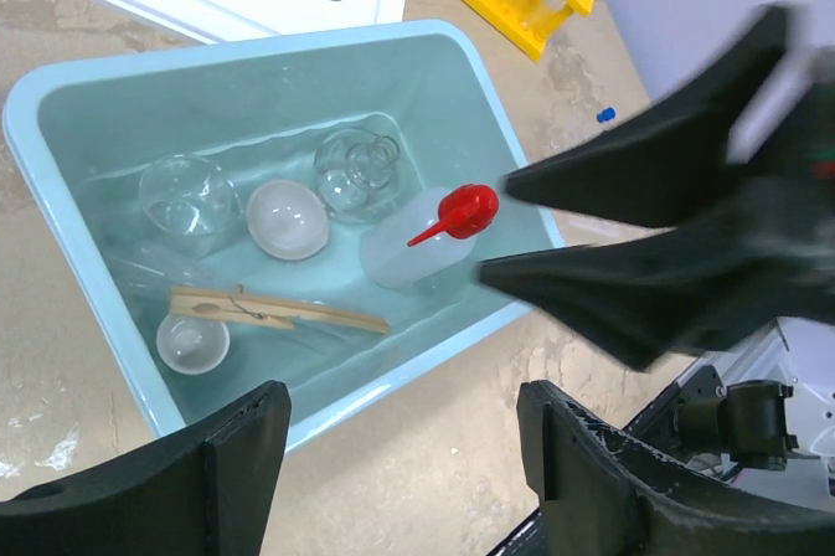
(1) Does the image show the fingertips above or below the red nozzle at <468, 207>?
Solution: Below.
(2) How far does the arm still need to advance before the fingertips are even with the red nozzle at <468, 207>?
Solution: 20.5 cm.
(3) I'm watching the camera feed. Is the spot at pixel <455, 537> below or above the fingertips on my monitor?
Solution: Below.
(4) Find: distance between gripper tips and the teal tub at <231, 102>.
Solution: 27.1 cm.
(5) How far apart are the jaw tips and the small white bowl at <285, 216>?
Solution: 31.1 cm.
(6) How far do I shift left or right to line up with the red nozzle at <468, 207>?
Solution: 2.8 cm right.
